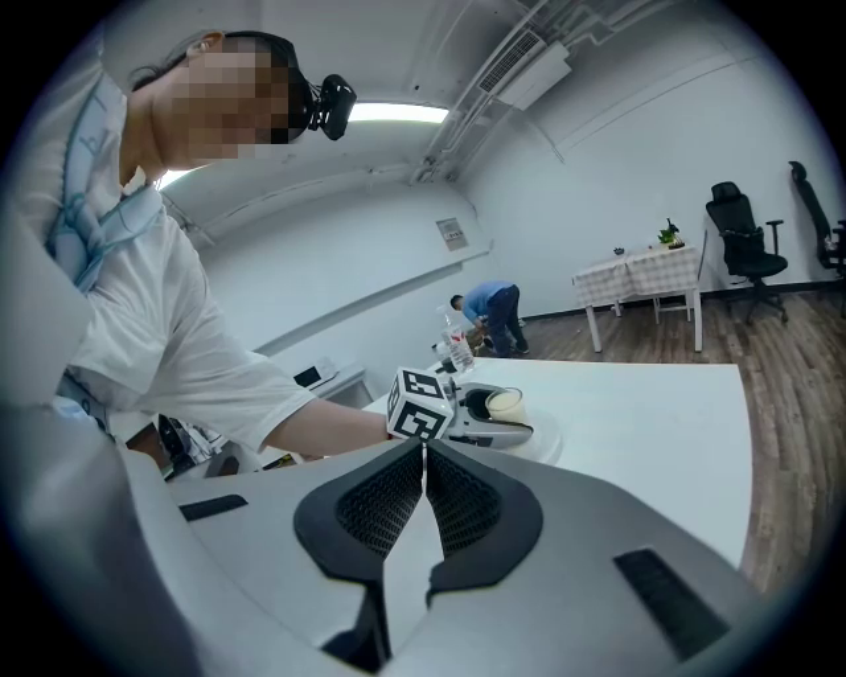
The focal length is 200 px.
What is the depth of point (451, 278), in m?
3.07
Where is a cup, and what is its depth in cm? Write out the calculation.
Location: (504, 405)
Edge pixels: (485, 405), (524, 405)
Apparent size = 524 - 485 = 39 px
True size ≈ 5.3 cm
Depth = focal length × true size / apparent size = 200 × 5.3 / 39 = 27.2 cm
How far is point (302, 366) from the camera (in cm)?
226.9
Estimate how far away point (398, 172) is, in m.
2.47
